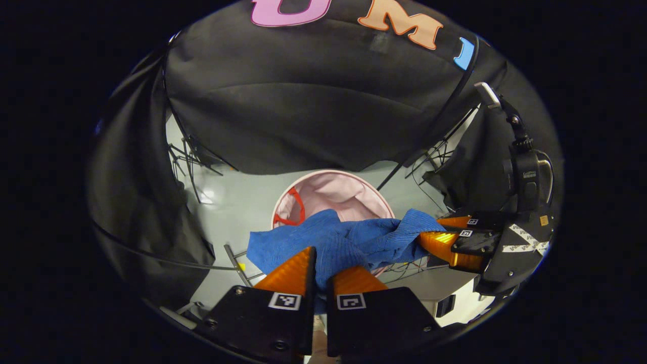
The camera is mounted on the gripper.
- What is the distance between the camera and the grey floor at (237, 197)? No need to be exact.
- 1.01 m
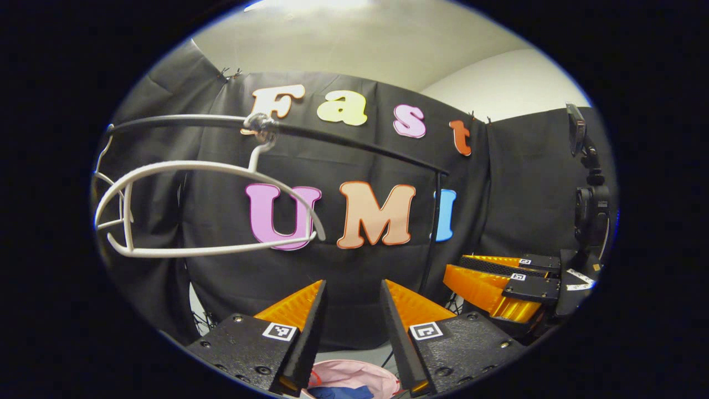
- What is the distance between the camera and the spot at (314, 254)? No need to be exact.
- 0.61 m
